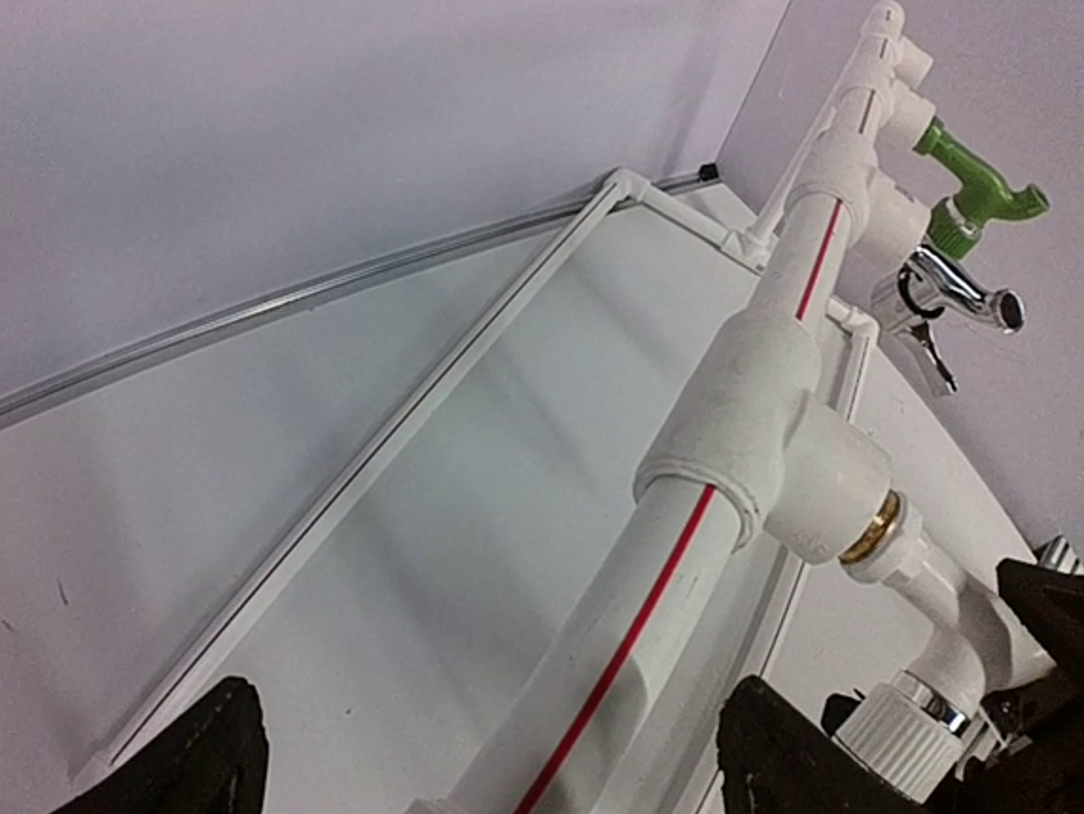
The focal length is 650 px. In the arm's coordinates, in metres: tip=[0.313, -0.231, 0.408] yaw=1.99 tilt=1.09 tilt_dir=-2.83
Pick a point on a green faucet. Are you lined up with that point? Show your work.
Green faucet: at (982, 197)
Spot straight below the gripper: (474, 727)
Error right in the picture ≈ 0.315 m
Error up in the picture ≈ 0.269 m
Picture right, in the arm's axes = (cos(yaw), sin(yaw)) = (cos(1.99), sin(1.99)) = (-0.407, 0.913)
Picture up, in the arm's axes = (-sin(yaw), cos(yaw)) = (-0.913, -0.407)
Move = error right × picture right + error up × picture up = 0.315 × (-0.407, 0.913) + 0.269 × (-0.913, -0.407) = (-0.374, 0.178) m
Goal = tip + move = (0.313, -0.231) + (-0.374, 0.178) = (-0.061, -0.053) m
Length of the move = √((-0.374)² + 0.178²) = 0.414 m
Lined up (within 0.02 m)? 0.414 ≥ 0.02, so no
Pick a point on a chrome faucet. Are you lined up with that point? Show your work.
Chrome faucet: at (933, 283)
Spot straight below the gripper: (474, 727)
Error right in the picture ≈ 0.202 m
Error up in the picture ≈ 0.165 m
Picture right, in the arm's axes = (cos(yaw), sin(yaw)) = (cos(1.99), sin(1.99)) = (-0.407, 0.913)
Picture up, in the arm's axes = (-sin(yaw), cos(yaw)) = (-0.913, -0.407)
Move = error right × picture right + error up × picture up = 0.202 × (-0.407, 0.913) + 0.165 × (-0.913, -0.407) = (-0.233, 0.117) m
Goal = tip + move = (0.313, -0.231) + (-0.233, 0.117) = (0.080, -0.114) m
Length of the move = √((-0.233)² + 0.117²) = 0.261 m
Lined up (within 0.02 m)? 0.261 ≥ 0.02, so no
